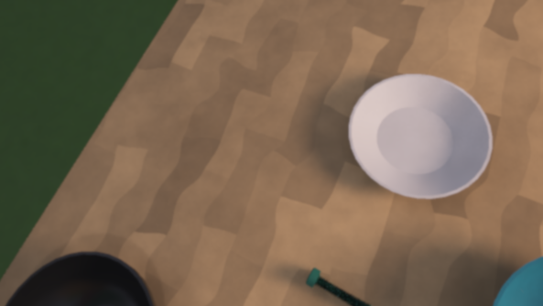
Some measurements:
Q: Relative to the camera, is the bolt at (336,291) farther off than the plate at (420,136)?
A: No
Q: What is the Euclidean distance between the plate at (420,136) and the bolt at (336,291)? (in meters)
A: 0.196 m
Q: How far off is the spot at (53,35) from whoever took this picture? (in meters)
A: 1.853 m
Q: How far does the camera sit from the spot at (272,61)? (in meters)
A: 0.488 m
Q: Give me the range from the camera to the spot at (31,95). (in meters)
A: 1.725 m
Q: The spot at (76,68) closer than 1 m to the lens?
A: No
